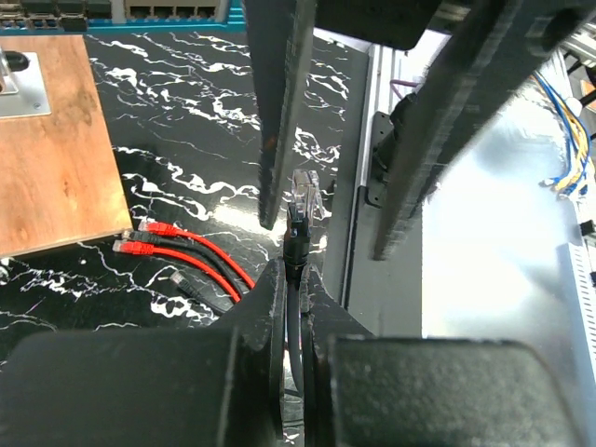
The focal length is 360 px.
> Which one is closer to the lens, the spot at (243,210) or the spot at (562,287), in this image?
spot at (243,210)
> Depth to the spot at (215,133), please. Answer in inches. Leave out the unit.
21.3
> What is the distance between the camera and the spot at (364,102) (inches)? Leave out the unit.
27.1
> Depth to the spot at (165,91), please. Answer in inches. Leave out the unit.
21.2
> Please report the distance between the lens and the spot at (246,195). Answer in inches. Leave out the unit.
20.4
